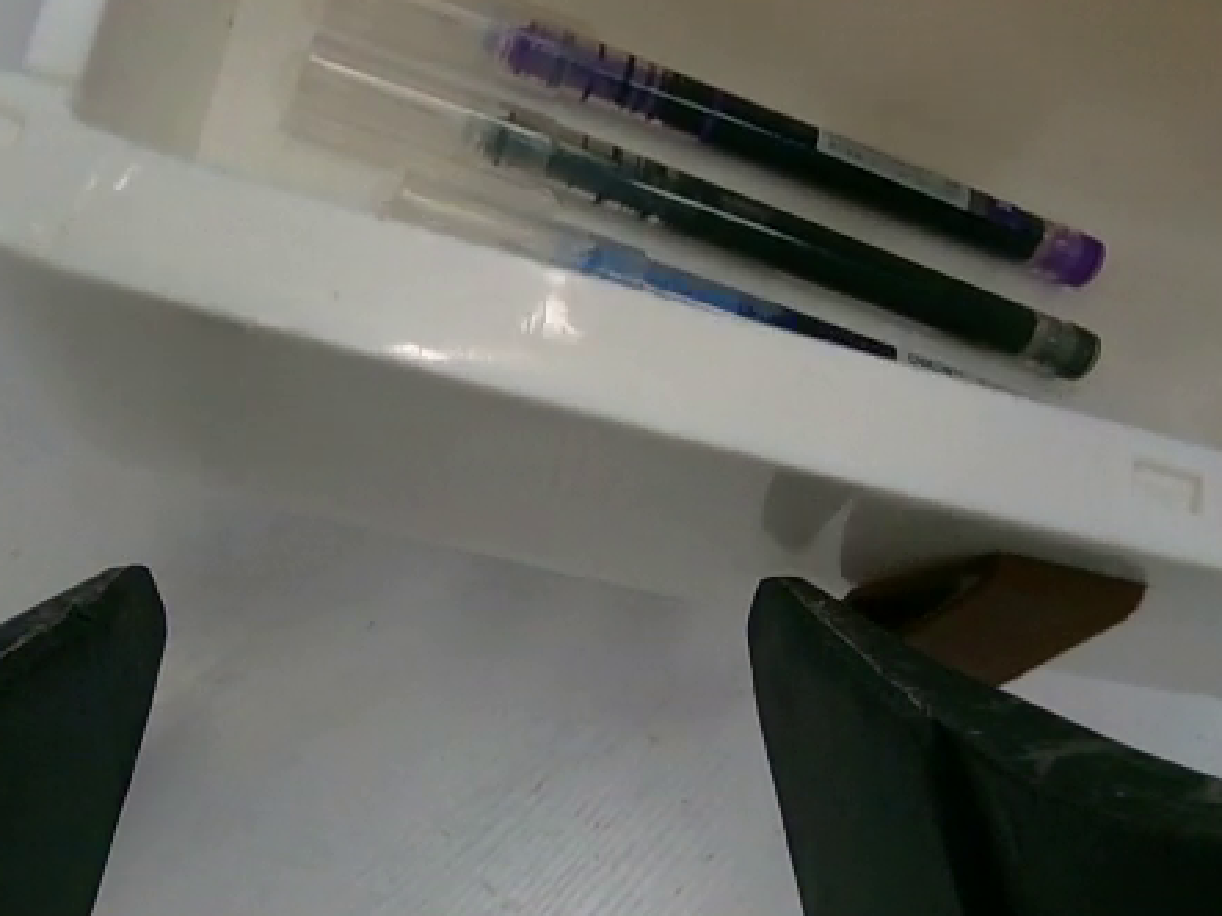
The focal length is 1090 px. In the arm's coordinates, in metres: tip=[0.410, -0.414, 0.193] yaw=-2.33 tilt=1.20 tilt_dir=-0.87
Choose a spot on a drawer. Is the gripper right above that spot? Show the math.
Drawer: at (1121, 40)
Where the gripper would land: (318, 710)
Error right in the image ≈ 0.131 m
Error up in the image ≈ 0.115 m
Image right, in the arm's axes = (cos(yaw), sin(yaw)) = (cos(-2.33), sin(-2.33)) = (-0.688, -0.725)
Image up, in the arm's axes = (-sin(yaw), cos(yaw)) = (0.725, -0.688)
Move = error right × image right + error up × image up = 0.131 × (-0.688, -0.725) + 0.115 × (0.725, -0.688) = (-0.007, -0.174) m
Goal = tip + move = (0.410, -0.414) + (-0.007, -0.174) = (0.403, -0.588) m
Length of the move = √((-0.007)² + (-0.174)²) = 0.174 m
Lined up (within 0.02 m)? 0.174 ≥ 0.02, so no
